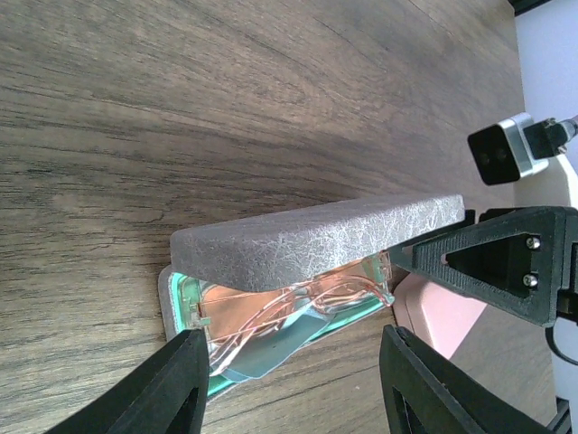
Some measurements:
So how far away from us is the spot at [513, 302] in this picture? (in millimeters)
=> 193
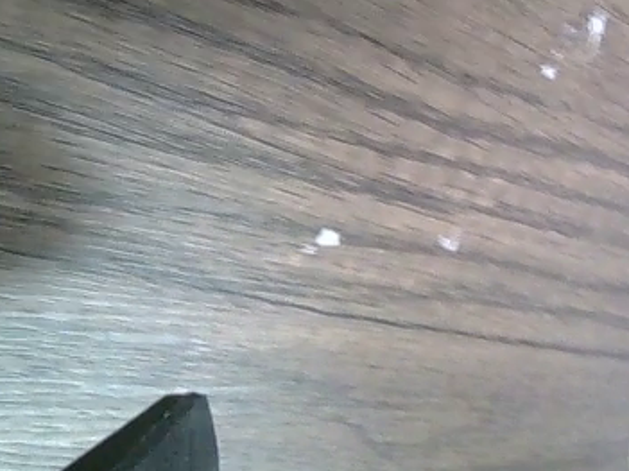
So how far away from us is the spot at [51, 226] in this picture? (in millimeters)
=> 118
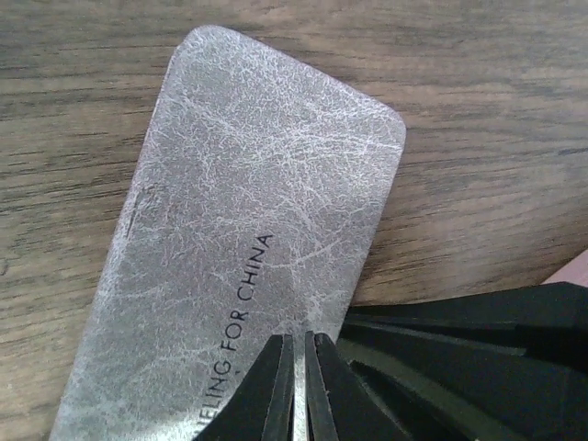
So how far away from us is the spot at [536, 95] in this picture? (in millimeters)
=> 156
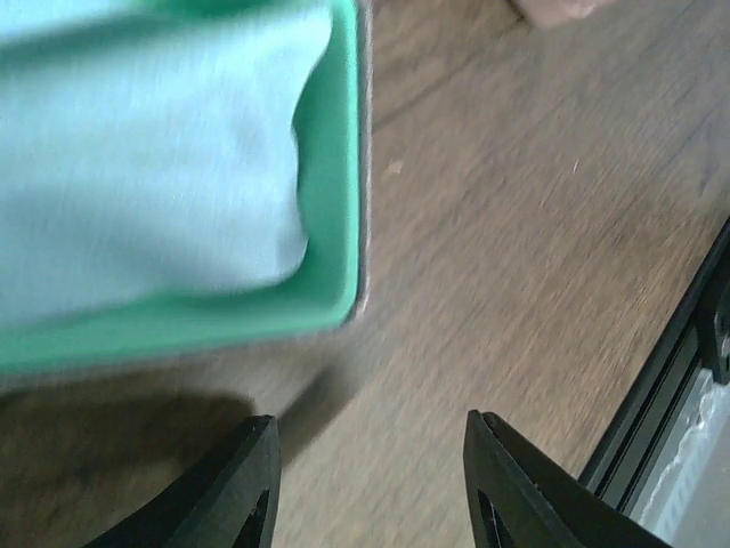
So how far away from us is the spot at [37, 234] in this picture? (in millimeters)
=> 65
